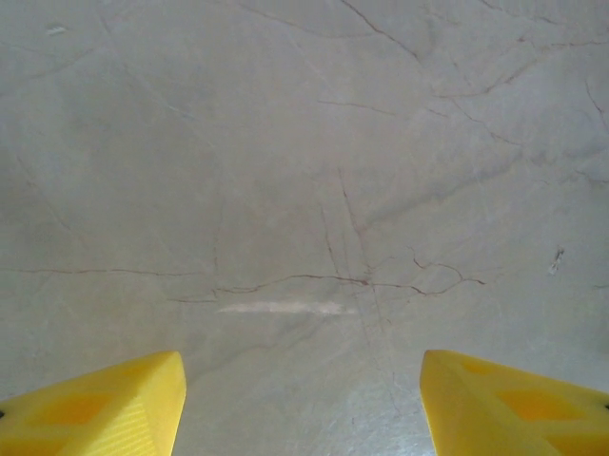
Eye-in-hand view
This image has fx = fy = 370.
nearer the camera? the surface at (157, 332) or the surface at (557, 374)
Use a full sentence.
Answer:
Between the surface at (157, 332) and the surface at (557, 374), the lens is nearest to the surface at (157, 332).
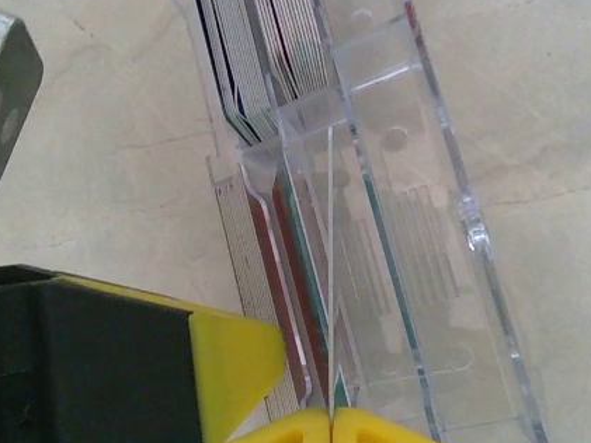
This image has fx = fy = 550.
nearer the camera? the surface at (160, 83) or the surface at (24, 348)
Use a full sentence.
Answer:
Between the surface at (160, 83) and the surface at (24, 348), the lens is nearest to the surface at (24, 348).
